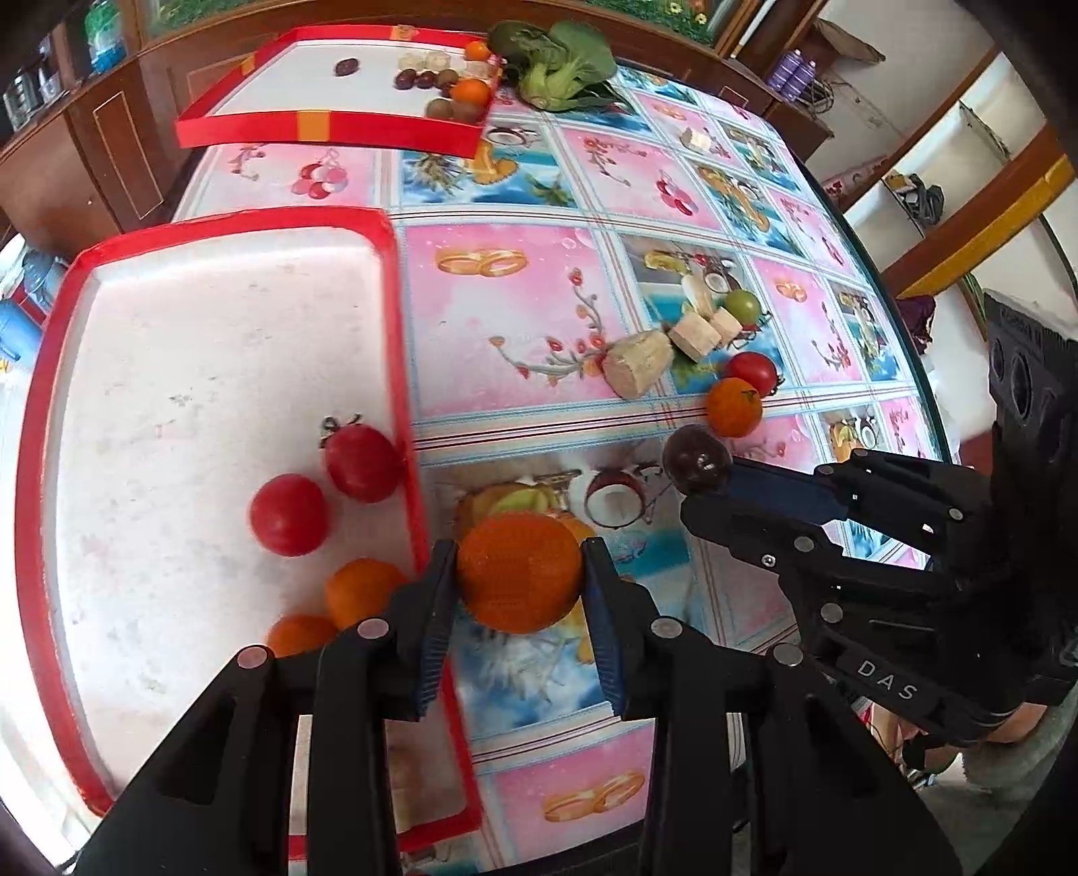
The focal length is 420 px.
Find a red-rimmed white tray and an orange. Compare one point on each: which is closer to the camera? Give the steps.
Red-rimmed white tray: pixel (200, 348), depth ≈ 15.8 cm
Orange: pixel (518, 564), depth ≈ 10.2 cm
Compare the depths: 10.2 < 15.8
Answer: orange
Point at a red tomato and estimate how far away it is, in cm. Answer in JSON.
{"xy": [290, 512], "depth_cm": 13.1}
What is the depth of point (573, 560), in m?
0.11
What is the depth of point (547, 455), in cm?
19.9
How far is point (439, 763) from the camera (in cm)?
13.7
